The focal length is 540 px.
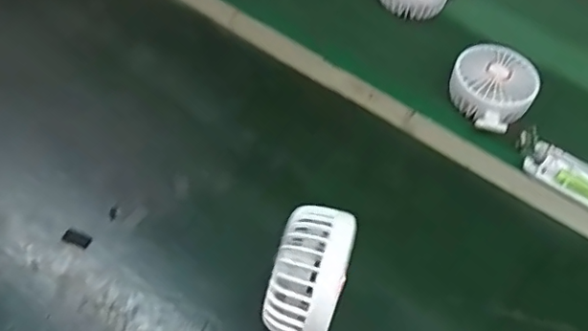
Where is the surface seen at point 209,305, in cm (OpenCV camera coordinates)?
(-6.3, 10.8, 42.7)

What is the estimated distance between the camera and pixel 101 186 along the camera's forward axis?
49.0 centimetres

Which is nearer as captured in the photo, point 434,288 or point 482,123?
point 434,288

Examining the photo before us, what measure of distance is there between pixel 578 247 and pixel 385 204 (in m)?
0.180

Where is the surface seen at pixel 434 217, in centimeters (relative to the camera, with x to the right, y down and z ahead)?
(12.4, 4.5, 46.0)

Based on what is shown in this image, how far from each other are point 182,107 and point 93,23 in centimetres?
15.1

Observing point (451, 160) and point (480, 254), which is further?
point (451, 160)

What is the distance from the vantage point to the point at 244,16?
0.654 metres

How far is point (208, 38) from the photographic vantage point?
1.884ft

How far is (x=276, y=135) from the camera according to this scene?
0.513 meters

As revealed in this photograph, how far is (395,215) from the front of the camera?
17.77 inches

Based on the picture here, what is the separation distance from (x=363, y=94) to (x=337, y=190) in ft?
0.479

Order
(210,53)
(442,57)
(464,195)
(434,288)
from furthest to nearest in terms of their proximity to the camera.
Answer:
1. (442,57)
2. (210,53)
3. (464,195)
4. (434,288)

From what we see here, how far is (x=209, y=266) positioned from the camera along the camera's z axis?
44.4cm

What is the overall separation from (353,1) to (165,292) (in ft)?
1.459

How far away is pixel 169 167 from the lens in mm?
499

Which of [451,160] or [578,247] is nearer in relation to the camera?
[578,247]

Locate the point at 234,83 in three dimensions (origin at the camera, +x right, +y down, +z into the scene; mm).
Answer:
(-57, -82, 549)

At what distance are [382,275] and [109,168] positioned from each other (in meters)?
0.257

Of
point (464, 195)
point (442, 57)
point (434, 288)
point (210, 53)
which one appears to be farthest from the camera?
point (442, 57)

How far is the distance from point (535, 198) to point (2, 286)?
1.488 feet

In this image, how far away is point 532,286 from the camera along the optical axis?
17.03 inches

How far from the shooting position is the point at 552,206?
0.486m
